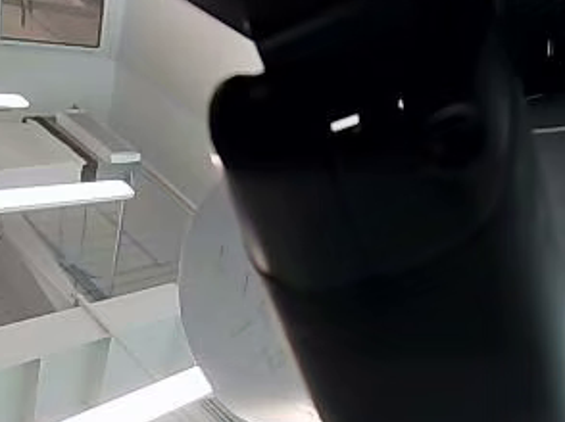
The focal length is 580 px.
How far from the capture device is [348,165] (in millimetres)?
50

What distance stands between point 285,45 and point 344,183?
12 millimetres

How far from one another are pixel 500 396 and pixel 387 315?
0.53 inches

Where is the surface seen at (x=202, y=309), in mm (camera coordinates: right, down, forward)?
(-17, 21, 126)

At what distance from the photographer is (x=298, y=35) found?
0.165 feet

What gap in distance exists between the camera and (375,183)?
50 mm

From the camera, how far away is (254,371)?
4.71 inches

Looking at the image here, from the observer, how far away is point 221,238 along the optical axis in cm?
12.3

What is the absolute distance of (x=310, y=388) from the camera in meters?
0.06

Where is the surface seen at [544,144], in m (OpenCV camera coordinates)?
(0.037, -0.009, 0.080)

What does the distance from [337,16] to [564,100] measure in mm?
52

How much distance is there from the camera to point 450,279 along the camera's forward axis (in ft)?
0.16

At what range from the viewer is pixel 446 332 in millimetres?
51

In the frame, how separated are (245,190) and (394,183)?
0.01 metres

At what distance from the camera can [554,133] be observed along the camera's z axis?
0.08 meters

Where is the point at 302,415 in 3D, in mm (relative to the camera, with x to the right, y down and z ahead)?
(4, 43, 117)

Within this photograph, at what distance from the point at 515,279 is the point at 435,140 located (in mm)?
14

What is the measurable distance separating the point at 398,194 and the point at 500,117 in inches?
0.41
